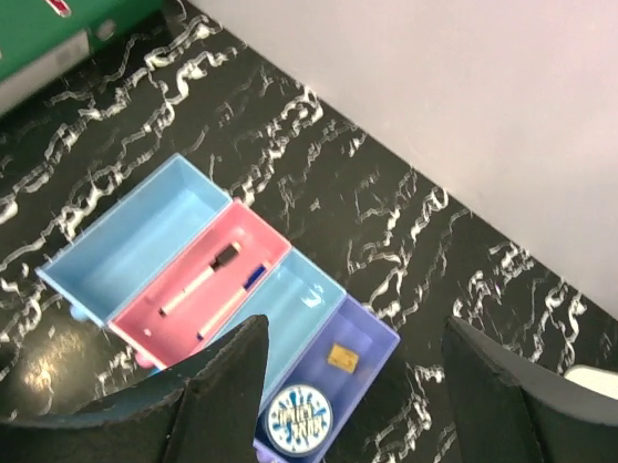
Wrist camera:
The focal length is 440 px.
If the two vertical halves of the frame changed places, would the part of the light blue bin seen at (100,273) be found to the right of the centre line? Answer: Yes
Does the part of the light blue bin seen at (100,273) lie within pixel columns 0 to width / 2? Answer: Yes
